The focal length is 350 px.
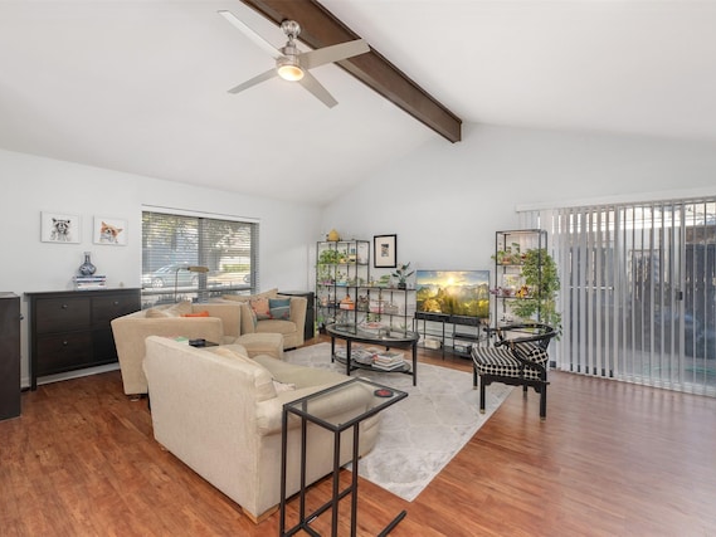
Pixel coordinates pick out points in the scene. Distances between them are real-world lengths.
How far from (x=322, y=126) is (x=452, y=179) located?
2.21 m

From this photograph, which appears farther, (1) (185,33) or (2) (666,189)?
(2) (666,189)

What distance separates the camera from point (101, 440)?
2.61 meters

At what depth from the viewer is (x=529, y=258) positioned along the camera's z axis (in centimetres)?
458

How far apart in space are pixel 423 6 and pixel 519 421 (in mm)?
3304

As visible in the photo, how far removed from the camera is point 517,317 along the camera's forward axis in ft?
16.2

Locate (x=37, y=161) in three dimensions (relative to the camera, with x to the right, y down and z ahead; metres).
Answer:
(-3.59, -1.19, 3.85)

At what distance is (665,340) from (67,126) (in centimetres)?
669

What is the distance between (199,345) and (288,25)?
2485 mm

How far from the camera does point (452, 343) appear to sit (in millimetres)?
5432

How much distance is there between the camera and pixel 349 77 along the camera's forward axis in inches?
153

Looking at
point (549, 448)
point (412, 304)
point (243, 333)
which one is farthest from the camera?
point (412, 304)

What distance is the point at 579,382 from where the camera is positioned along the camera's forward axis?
4.10 m

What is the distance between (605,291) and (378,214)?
11.9 feet

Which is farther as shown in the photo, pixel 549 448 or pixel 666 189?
pixel 666 189

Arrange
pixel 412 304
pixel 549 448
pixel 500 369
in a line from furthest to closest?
pixel 412 304
pixel 500 369
pixel 549 448

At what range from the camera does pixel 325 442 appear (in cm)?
210

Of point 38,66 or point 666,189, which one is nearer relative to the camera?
point 38,66

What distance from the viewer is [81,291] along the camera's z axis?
3887mm

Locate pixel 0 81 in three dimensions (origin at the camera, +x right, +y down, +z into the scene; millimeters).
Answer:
(-2972, -1557, 2855)

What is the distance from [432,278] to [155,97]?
13.9 feet

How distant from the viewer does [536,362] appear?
3.20 metres

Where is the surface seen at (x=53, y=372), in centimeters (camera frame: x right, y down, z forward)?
(-328, 112, 371)
